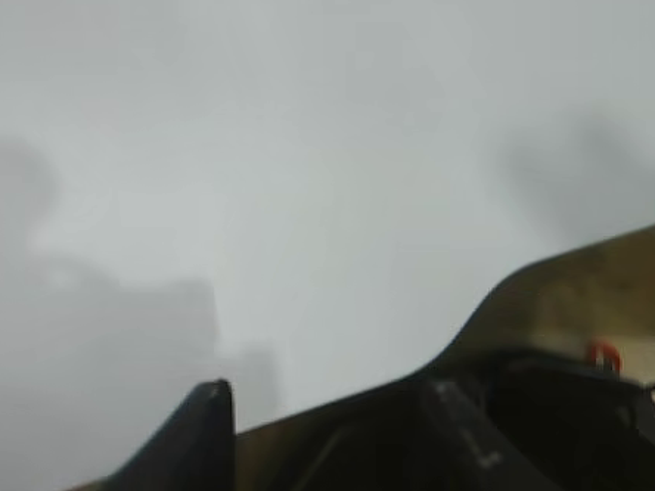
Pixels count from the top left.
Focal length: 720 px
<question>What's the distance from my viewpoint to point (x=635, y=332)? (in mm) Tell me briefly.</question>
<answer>Approximately 1061 mm.</answer>
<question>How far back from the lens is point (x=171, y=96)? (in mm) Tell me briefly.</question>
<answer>About 255 mm.</answer>
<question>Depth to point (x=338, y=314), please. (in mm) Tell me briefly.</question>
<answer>Depth: 250 mm.</answer>
